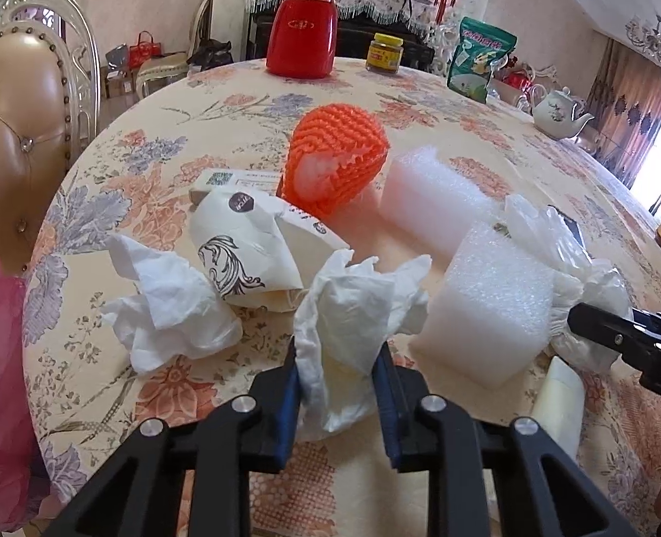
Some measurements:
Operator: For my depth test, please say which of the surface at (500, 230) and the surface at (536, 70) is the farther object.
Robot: surface at (536, 70)
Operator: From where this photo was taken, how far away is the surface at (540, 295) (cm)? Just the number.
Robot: 13.3
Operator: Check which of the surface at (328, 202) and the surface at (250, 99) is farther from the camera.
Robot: surface at (250, 99)
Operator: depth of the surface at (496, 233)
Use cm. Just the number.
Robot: 16.2
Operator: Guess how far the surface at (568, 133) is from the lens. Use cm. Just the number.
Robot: 63.4
